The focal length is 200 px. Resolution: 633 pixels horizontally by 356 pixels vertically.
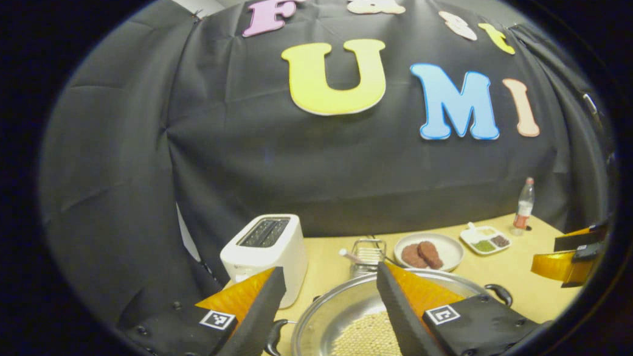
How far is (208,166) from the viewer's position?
26.16 inches

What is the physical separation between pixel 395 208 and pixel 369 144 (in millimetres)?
263

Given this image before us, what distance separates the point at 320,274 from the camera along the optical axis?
47.6 centimetres

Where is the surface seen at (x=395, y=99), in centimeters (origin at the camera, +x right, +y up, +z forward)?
(25.6, 29.6, 55.5)

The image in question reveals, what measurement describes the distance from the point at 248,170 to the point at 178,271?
561 mm

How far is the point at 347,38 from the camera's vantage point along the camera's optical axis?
52.5 centimetres

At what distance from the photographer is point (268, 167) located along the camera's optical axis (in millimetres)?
644

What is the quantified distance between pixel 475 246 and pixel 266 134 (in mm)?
803

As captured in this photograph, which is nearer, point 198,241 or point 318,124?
point 318,124

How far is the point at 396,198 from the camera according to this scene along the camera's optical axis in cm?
61.4

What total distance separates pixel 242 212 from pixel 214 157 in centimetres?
25.6

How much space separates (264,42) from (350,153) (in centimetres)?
59.9

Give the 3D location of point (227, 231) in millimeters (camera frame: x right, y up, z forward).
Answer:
(-376, -250, 725)

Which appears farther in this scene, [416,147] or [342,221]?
[342,221]

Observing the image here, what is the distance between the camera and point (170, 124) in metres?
0.636

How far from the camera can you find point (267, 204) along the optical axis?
2.214 ft

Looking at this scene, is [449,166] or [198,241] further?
[198,241]

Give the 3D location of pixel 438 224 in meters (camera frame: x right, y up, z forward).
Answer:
(0.457, -0.195, 0.610)

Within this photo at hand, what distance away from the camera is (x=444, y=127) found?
1.798ft

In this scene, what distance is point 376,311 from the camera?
0.871ft

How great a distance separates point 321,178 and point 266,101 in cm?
34.8
